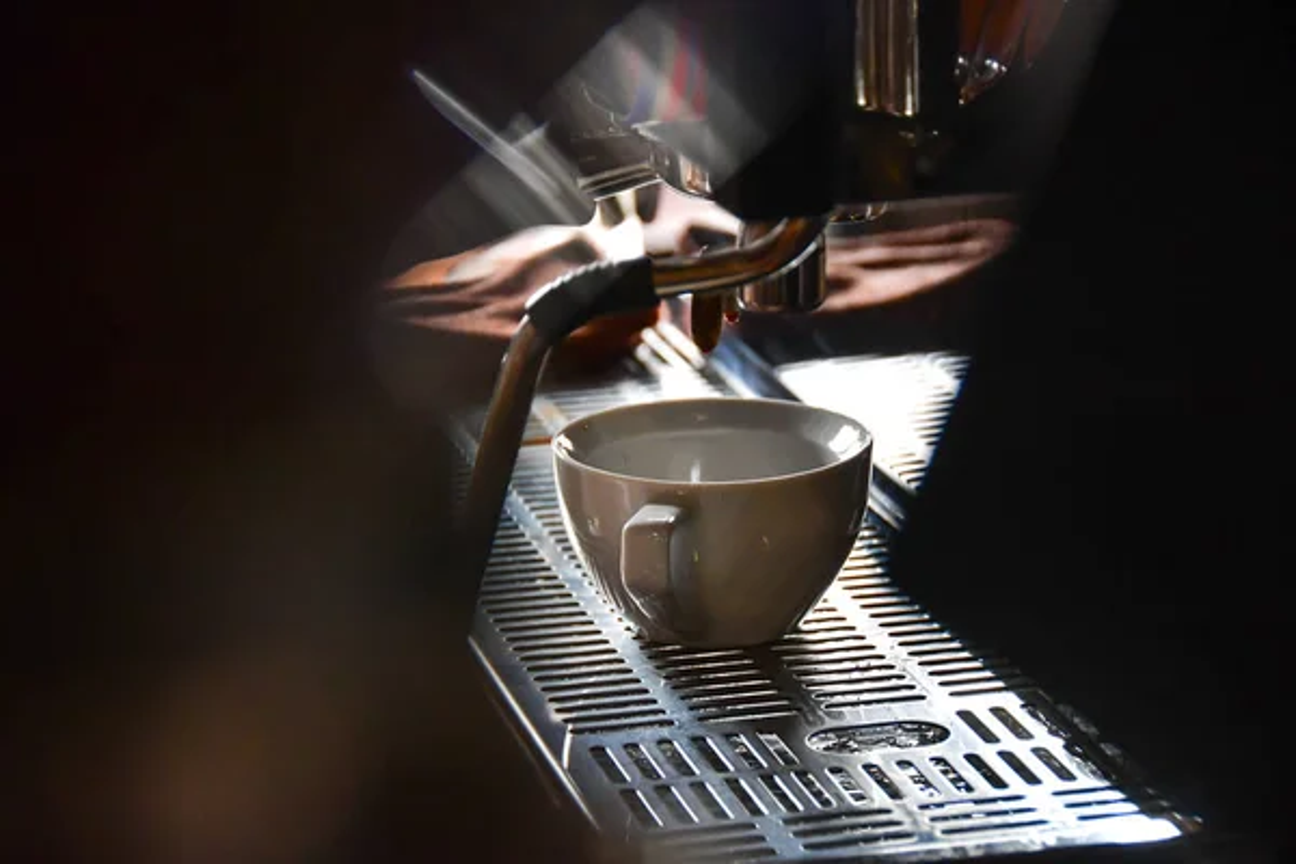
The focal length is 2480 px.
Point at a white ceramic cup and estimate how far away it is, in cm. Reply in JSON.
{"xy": [713, 513], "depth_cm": 71.2}
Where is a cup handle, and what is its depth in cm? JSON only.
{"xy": [655, 562], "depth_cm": 71.5}
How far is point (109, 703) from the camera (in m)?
0.70
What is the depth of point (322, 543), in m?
0.78
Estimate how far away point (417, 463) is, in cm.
90.9
